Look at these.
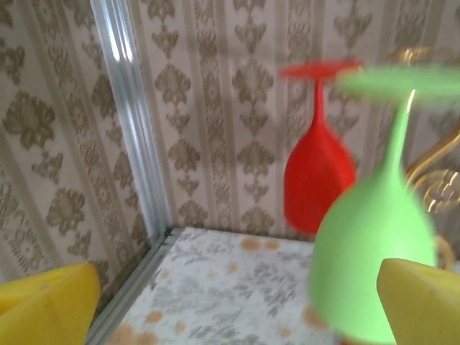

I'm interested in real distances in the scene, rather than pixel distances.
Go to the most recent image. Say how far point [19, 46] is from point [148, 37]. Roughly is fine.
191 millimeters
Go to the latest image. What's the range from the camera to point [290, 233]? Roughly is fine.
560 millimeters
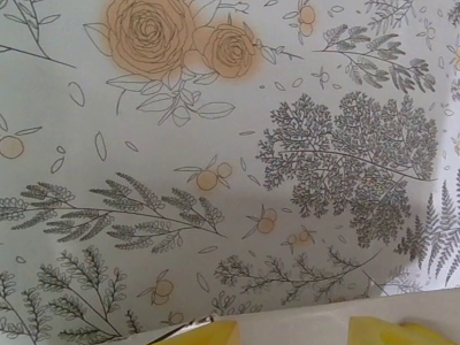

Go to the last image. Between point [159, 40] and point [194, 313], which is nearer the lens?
point [159, 40]
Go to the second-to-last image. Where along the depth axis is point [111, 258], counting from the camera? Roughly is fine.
504 millimeters
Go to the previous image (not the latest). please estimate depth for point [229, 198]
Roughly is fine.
564 millimeters
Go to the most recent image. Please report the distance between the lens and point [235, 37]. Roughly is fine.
231 millimeters
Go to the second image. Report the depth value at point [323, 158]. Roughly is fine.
272 millimeters
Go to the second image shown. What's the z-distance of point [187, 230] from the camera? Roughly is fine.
238 millimeters
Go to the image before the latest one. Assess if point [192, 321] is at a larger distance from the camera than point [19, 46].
yes
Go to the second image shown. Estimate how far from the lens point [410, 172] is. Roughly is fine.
312 millimeters
